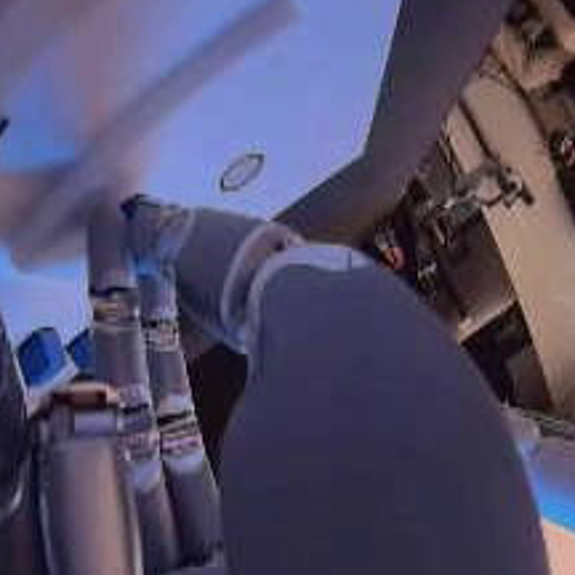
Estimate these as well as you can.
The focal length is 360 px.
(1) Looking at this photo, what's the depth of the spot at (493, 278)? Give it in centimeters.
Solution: Approximately 143.6cm.
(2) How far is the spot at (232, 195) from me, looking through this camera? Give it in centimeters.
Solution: 17.5cm or so.
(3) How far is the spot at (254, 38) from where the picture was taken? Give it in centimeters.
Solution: It's roughly 9.8cm from the lens.
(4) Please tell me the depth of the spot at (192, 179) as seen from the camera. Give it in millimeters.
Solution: Depth: 139mm.
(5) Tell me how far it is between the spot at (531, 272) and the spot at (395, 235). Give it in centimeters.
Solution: I get 268.0cm.
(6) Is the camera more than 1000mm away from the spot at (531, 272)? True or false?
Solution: True
